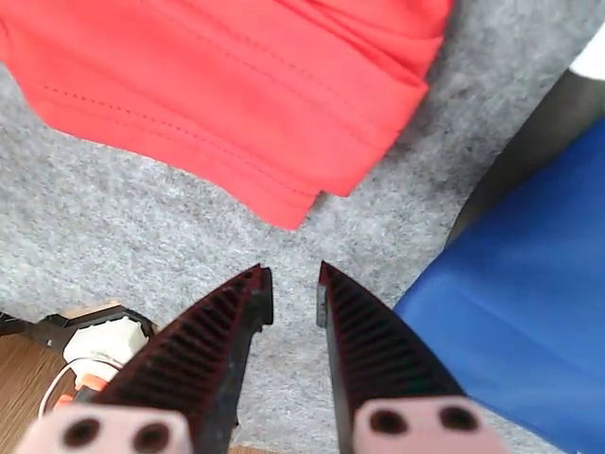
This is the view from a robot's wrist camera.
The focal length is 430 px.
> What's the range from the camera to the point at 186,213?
17.9 cm
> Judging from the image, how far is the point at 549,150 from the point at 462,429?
7.8 cm
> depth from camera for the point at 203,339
9.9 cm
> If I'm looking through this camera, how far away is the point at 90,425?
7.3 cm
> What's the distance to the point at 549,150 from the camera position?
11.3 cm
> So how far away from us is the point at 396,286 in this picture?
18.1 cm
